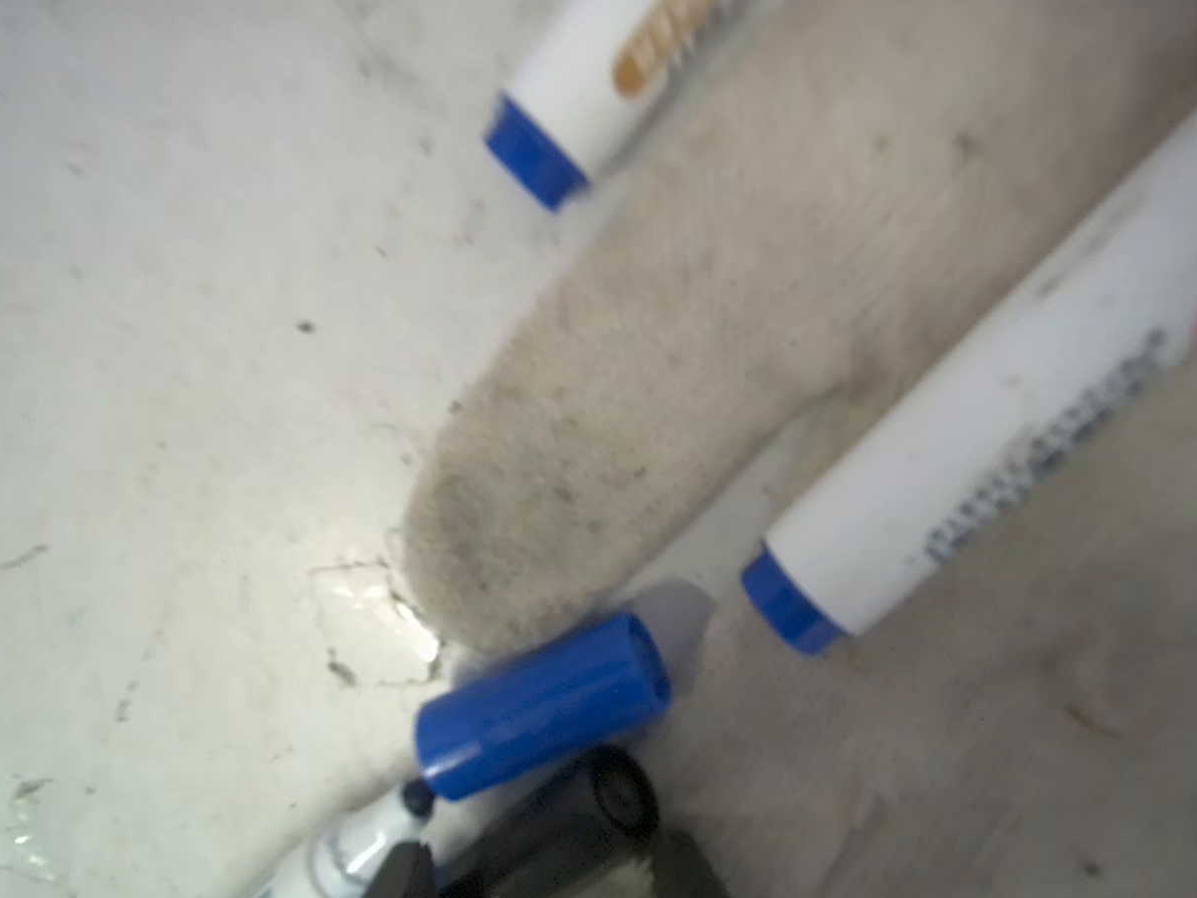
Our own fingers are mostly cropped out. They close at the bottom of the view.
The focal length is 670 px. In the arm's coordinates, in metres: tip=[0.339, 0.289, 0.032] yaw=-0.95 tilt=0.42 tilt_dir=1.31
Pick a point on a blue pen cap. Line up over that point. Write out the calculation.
Blue pen cap: at (542, 705)
Going straight down, the gripper lands at: (527, 873)
Error right in the image ≈ 0.002 m
Error up in the image ≈ 0.024 m
Image right, in the arm's axes = (cos(yaw), sin(yaw)) = (cos(-0.95), sin(-0.95)) = (0.582, -0.813)
Image up, in the arm's axes = (-sin(yaw), cos(yaw)) = (0.813, 0.582)
Move = error right × image right + error up × image up = 0.002 × (0.582, -0.813) + 0.024 × (0.813, 0.582) = (0.021, 0.012) m
New position = tip + move = (0.339, 0.289) + (0.021, 0.012) = (0.360, 0.301) m
Distance to move = √(0.021² + 0.012²) = 0.024 m
Lined up before moving (within 0.02 m)? 0.024 ≥ 0.02, so no
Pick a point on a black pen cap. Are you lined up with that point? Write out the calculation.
Black pen cap: at (547, 859)
Going straight down, the gripper lands at: (527, 873)
Error right in the image ≈ 0.004 m
Error up in the image ≈ 0.006 m
Image right, in the arm's axes = (cos(yaw), sin(yaw)) = (cos(-0.95), sin(-0.95)) = (0.582, -0.813)
Image up, in the arm's axes = (-sin(yaw), cos(yaw)) = (0.813, 0.582)
Move = error right × image right + error up × image up = 0.004 × (0.582, -0.813) + 0.006 × (0.813, 0.582) = (0.007, 0.000) m
New position = tip + move = (0.339, 0.289) + (0.007, 0.000) = (0.346, 0.289) m
Distance to move = √(0.007² + 0.000²) = 0.007 m
Lined up (within 0.02 m)? 0.007 < 0.02, so yes
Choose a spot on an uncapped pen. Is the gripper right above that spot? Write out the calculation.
Uncapped pen: at (315, 884)
Going straight down, the gripper lands at: (527, 873)
Error right in the image ≈ -0.033 m
Error up in the image ≈ -0.007 m
Image right, in the arm's axes = (cos(yaw), sin(yaw)) = (cos(-0.95), sin(-0.95)) = (0.582, -0.813)
Image up, in the arm's axes = (-sin(yaw), cos(yaw)) = (0.813, 0.582)
Move = error right × image right + error up × image up = -0.033 × (0.582, -0.813) + (-0.007) × (0.813, 0.582) = (-0.025, 0.023) m
New position = tip + move = (0.339, 0.289) + (-0.025, 0.023) = (0.314, 0.312) m
Distance to move = √((-0.025)² + 0.023²) = 0.034 m
Lined up (within 0.02 m)? 0.034 ≥ 0.02, so no
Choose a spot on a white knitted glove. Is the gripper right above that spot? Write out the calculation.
White knitted glove: at (677, 356)
Going straight down, the gripper lands at: (527, 873)
Error right in the image ≈ 0.019 m
Error up in the image ≈ 0.066 m
Image right, in the arm's axes = (cos(yaw), sin(yaw)) = (cos(-0.95), sin(-0.95)) = (0.582, -0.813)
Image up, in the arm's axes = (-sin(yaw), cos(yaw)) = (0.813, 0.582)
Move = error right × image right + error up × image up = 0.019 × (0.582, -0.813) + 0.066 × (0.813, 0.582) = (0.065, 0.023) m
New position = tip + move = (0.339, 0.289) + (0.065, 0.023) = (0.404, 0.312) m
Distance to move = √(0.065² + 0.023²) = 0.069 m
Lined up (within 0.02 m)? 0.069 ≥ 0.02, so no
